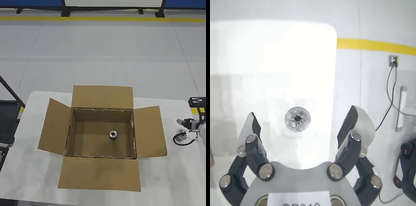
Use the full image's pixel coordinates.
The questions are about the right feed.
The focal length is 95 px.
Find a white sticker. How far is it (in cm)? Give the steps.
Position in the image: (299, 199)
Edges: (267, 198), (329, 198)
Span in the image = 329 − 267 = 62 px
True span ≈ 3.1 cm
Depth = focal length × true span / span in the image = 95 × 3.1 / 62 = 4.8 cm
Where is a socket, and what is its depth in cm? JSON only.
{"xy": [392, 60], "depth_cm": 85.3}
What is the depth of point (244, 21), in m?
0.23
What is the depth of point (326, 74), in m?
0.26
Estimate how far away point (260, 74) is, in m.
0.24
